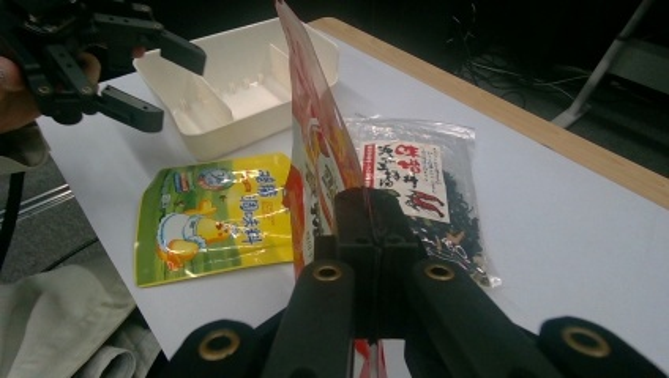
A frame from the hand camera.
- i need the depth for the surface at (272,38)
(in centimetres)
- 51.9cm
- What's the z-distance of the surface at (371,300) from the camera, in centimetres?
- 8.0cm
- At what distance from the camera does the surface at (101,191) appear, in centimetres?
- 39.6cm
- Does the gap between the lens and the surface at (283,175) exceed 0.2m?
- Yes
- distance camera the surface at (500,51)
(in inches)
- 77.3in
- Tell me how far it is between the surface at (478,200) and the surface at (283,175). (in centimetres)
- 23.2cm
